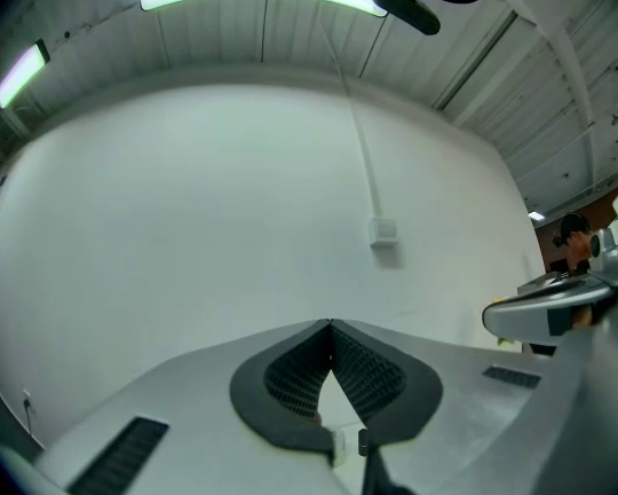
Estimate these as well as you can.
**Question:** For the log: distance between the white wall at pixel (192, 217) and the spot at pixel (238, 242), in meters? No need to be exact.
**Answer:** Around 0.17 meters, point to point.

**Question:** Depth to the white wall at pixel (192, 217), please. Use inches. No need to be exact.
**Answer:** Looks like 19 inches.

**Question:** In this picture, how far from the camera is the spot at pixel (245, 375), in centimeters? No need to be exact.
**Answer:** 6 centimeters.

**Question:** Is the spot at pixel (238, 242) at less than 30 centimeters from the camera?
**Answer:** no

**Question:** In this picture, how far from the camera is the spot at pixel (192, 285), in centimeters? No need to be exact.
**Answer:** It's 43 centimeters away.

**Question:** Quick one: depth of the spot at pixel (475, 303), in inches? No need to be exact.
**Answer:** Roughly 21 inches from the viewpoint.

